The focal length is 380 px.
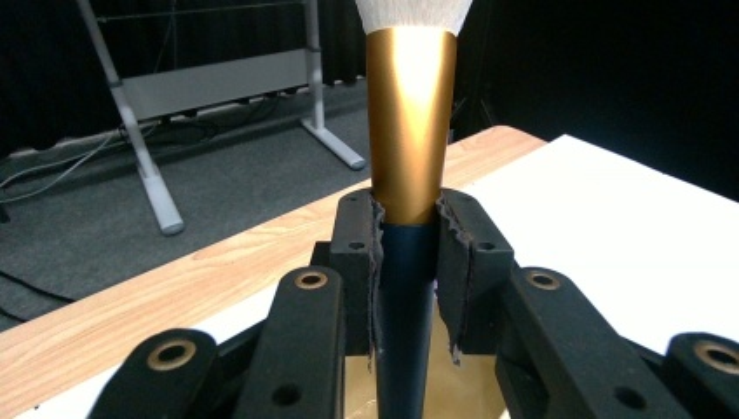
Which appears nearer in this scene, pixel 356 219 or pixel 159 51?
pixel 356 219

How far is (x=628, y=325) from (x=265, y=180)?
55.20 inches

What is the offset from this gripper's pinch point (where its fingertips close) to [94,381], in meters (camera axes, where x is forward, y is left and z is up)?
(0.124, 0.184, -0.101)

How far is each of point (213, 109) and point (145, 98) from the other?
2.163ft

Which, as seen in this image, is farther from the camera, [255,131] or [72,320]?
[255,131]

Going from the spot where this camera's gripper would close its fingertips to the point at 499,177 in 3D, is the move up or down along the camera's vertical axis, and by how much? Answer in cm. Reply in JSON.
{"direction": "up", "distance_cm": 4.5}

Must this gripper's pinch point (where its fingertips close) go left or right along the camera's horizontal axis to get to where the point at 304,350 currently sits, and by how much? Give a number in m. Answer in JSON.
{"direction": "left", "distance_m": 0.019}

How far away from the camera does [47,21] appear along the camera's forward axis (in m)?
1.449

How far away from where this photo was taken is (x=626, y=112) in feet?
2.983

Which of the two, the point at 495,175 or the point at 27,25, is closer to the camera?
the point at 495,175

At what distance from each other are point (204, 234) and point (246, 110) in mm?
965

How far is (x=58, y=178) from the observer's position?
1.493 m

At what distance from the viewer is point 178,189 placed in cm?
146.3

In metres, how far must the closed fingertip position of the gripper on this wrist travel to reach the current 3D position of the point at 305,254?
0.256

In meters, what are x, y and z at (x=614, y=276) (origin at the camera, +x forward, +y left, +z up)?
(0.318, -0.207, -0.056)

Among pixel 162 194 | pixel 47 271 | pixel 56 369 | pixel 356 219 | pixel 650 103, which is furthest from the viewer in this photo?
pixel 162 194

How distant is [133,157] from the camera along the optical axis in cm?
163.2

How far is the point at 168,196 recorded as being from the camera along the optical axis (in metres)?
1.364

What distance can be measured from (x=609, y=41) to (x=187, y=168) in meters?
1.518

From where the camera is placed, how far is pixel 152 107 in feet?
4.626

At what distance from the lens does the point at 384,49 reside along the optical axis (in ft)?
0.253

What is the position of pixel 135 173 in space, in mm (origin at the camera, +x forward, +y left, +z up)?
(1539, 960, 149)

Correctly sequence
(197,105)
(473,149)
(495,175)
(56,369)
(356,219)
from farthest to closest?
(197,105) > (473,149) > (495,175) > (56,369) > (356,219)

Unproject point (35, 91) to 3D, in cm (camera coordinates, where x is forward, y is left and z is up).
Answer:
(153.8, 136.7, 48.5)

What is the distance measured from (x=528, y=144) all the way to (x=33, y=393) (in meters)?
0.570

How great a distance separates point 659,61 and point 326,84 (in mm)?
1767

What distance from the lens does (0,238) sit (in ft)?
4.053
